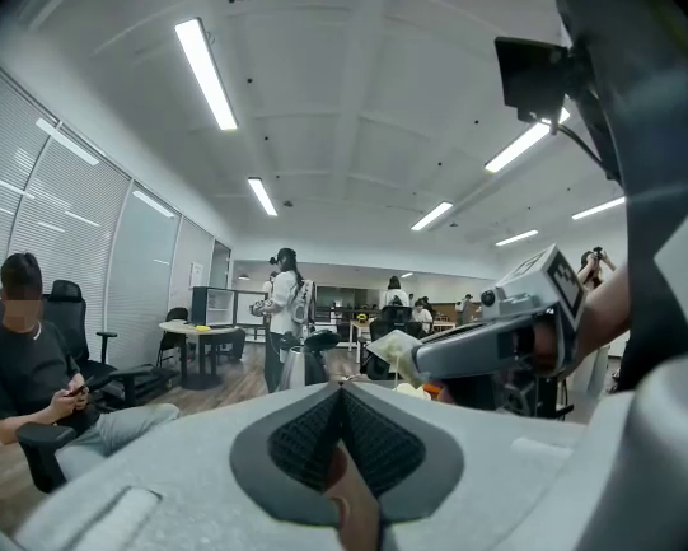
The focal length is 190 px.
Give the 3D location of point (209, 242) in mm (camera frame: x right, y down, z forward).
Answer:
(-2715, -707, 3439)

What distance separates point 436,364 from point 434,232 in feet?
19.405

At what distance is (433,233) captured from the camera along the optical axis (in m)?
5.275

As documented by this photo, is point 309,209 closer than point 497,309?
No

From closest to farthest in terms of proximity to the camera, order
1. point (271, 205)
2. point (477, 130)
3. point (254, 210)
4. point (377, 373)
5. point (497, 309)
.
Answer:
point (497, 309) → point (377, 373) → point (477, 130) → point (271, 205) → point (254, 210)

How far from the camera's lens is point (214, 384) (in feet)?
6.468

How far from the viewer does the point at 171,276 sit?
7.704ft

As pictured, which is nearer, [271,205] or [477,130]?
[477,130]

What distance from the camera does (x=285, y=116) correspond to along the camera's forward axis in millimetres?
2416

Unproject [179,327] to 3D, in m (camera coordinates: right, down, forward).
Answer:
(-1.864, 0.561, 1.748)

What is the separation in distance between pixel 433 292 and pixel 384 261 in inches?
75.99

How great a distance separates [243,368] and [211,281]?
2.163m

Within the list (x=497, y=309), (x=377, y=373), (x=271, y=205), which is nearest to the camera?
(x=497, y=309)

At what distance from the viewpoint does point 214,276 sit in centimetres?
389.6

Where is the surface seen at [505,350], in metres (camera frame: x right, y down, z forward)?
(0.116, 0.052, 0.108)

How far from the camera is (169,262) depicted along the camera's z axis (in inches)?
90.90

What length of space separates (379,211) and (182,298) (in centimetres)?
471.3

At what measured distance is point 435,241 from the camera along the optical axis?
5255 mm

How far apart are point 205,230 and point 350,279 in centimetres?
369.8

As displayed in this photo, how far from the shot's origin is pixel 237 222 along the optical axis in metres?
4.647

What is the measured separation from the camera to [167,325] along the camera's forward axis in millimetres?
1750

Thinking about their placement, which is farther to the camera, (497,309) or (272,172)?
(272,172)

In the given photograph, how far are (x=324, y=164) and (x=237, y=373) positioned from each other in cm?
395.9
